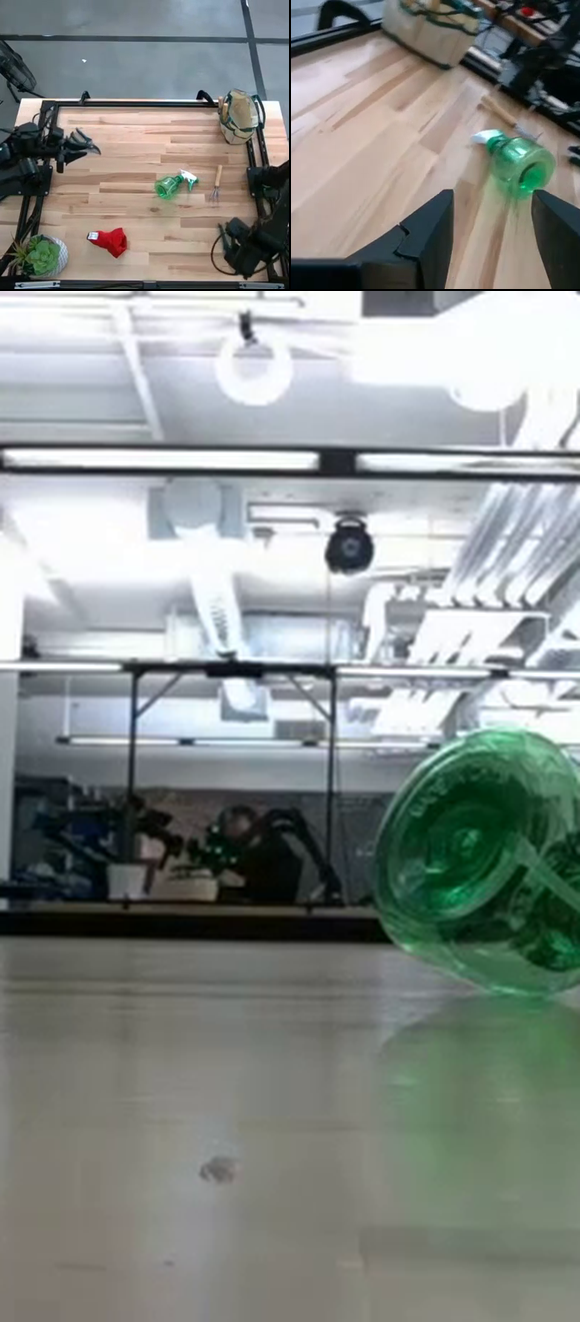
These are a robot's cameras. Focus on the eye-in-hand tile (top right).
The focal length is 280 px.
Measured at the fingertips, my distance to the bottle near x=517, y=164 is 298 mm.
